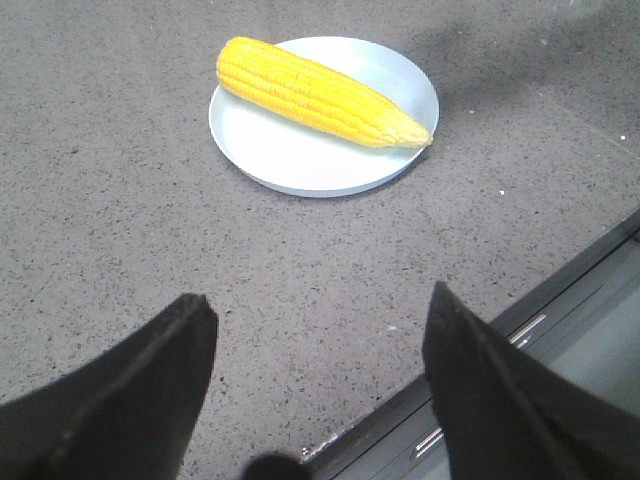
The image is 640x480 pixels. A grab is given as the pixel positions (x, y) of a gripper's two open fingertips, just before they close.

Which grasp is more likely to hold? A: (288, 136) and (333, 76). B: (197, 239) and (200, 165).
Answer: A

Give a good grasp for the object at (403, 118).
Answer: [[293, 155], [303, 227]]

